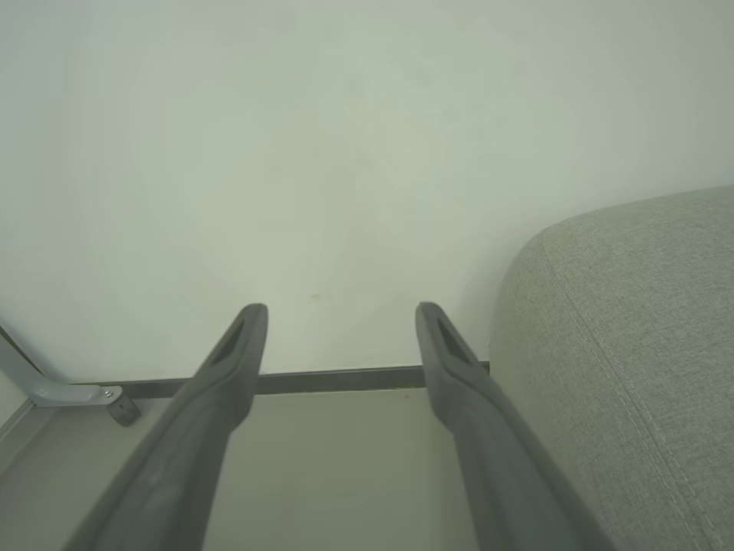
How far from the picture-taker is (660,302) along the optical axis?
9.26 inches

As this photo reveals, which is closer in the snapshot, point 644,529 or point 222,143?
point 644,529

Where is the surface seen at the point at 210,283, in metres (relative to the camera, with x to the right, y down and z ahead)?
(-0.239, 0.011, 0.563)

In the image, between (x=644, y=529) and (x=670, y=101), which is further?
(x=670, y=101)

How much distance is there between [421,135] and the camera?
1.361 ft

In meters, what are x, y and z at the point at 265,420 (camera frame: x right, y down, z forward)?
(-0.179, 0.253, 0.634)

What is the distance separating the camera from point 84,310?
62.4 cm

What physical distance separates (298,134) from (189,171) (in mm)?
151

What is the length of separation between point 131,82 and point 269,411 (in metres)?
0.522

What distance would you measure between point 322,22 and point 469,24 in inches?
5.44

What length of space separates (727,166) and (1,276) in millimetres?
1021

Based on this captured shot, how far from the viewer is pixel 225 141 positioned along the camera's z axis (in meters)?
0.444

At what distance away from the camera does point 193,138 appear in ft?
1.461

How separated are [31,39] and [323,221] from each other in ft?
1.239

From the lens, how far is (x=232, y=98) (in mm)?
417

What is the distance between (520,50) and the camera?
0.363 meters

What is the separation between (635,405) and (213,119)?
466mm

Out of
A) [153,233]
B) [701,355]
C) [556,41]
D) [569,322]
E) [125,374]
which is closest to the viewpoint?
[701,355]

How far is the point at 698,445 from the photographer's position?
0.544ft

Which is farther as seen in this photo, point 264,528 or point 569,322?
point 264,528

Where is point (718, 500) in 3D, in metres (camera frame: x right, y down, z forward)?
(0.148, 0.094, 0.147)

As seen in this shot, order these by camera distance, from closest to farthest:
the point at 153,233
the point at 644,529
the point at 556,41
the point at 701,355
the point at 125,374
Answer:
1. the point at 644,529
2. the point at 701,355
3. the point at 556,41
4. the point at 153,233
5. the point at 125,374

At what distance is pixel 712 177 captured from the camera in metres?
0.395
